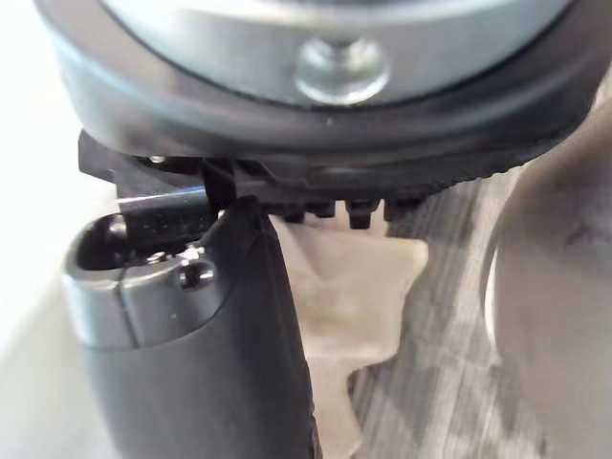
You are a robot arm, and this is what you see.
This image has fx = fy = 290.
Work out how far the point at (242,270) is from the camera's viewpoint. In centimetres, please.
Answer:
6 centimetres from the camera.
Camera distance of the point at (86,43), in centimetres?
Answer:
5 centimetres, roughly.
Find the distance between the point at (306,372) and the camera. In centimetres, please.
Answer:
It's 9 centimetres away.
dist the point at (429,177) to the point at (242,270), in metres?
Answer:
I get 0.05 metres.
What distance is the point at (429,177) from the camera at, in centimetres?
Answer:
About 7 centimetres from the camera.
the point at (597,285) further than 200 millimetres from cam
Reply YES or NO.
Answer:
NO
